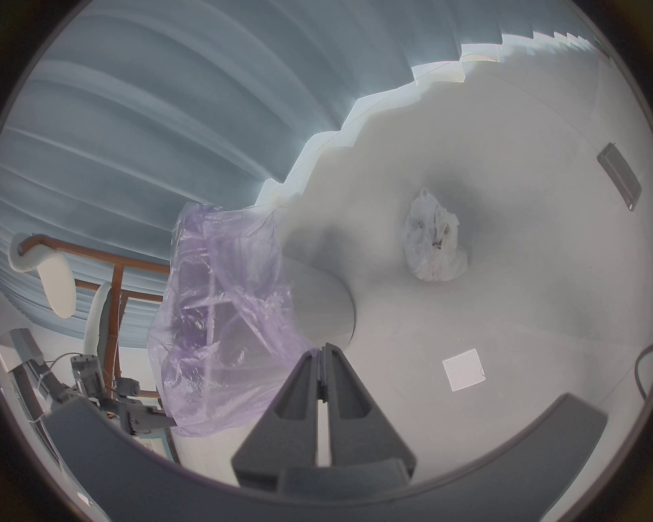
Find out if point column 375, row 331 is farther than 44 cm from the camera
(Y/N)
N.

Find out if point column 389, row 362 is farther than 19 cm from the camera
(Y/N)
Y.

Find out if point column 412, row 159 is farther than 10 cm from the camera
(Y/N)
Y.

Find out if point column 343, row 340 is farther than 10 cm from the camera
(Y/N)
Y.

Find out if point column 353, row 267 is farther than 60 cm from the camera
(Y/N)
N.

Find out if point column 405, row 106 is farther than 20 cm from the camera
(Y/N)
Y.

